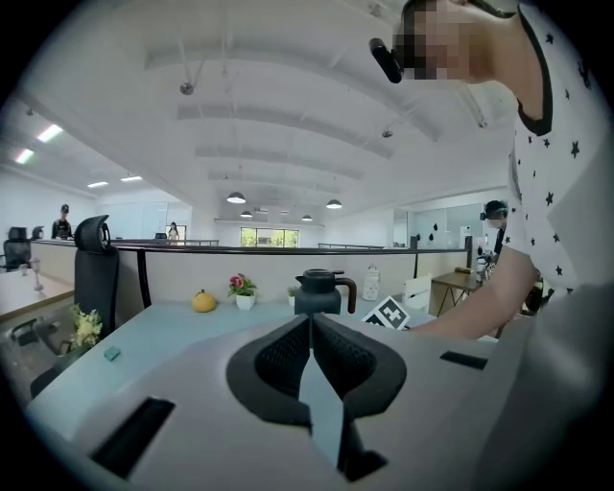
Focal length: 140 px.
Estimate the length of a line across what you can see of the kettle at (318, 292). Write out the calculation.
Physical size ~ 17.6 cm
Endpoints: (296, 292), (356, 292)
Size in the image = 356 - 296 = 60 px
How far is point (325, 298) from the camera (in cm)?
36.5
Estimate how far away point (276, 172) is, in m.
4.522
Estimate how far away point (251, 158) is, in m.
3.657
